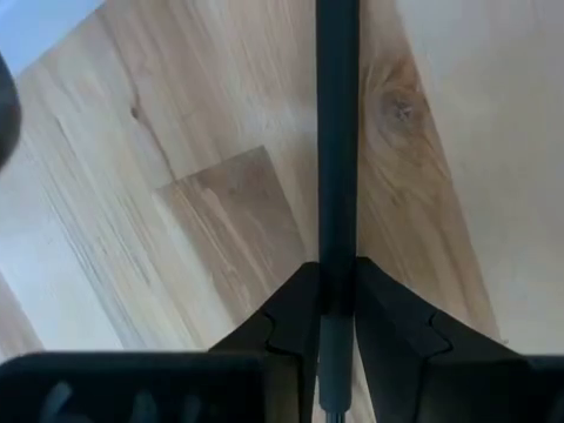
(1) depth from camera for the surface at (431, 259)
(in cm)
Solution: Somewhere near 8.8cm.
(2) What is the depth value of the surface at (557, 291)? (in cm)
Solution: 7.9cm.
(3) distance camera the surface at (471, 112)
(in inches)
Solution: Around 2.9in.
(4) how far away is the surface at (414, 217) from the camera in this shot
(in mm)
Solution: About 86mm from the camera.
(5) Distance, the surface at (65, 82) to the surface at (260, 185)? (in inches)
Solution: Just about 2.3in.
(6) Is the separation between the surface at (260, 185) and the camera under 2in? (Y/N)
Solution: N
